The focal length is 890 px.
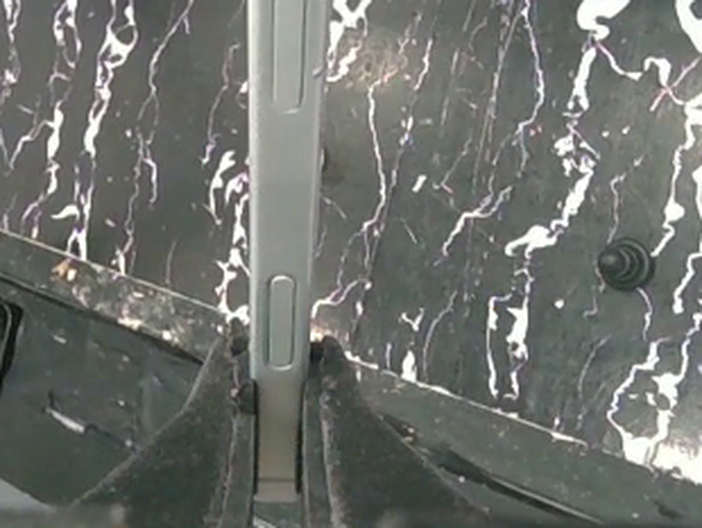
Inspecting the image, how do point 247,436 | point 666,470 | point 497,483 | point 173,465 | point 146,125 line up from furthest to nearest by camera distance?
point 146,125 > point 497,483 > point 666,470 > point 247,436 > point 173,465

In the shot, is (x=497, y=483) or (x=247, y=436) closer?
(x=247, y=436)

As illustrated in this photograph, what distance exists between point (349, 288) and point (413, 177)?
2.45 inches

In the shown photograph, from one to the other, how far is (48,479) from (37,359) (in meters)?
0.074

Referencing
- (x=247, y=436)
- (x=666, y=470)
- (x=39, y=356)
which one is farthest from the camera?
(x=39, y=356)

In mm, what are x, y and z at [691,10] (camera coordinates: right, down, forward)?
(138, -103, 364)

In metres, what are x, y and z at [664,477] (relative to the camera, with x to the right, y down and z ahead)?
(0.124, 0.084, 0.361)

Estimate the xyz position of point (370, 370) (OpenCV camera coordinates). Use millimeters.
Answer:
(9, 51, 429)

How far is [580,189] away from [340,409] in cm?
29.4

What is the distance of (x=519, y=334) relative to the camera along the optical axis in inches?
15.48

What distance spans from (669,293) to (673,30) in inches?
4.21

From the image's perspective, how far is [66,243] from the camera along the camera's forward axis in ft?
1.761

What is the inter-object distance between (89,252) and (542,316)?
27.7 centimetres

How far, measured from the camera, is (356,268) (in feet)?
1.426

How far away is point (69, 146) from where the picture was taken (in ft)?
1.772

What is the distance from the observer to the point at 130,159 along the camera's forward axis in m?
0.514

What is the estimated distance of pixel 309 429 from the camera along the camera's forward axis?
0.366ft

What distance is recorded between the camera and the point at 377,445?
0.322 feet

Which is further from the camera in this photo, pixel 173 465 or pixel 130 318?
pixel 130 318

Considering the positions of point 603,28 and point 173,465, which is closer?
point 173,465

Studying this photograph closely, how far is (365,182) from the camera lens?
0.435 m

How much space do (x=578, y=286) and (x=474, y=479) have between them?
0.098 m

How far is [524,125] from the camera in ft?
1.300
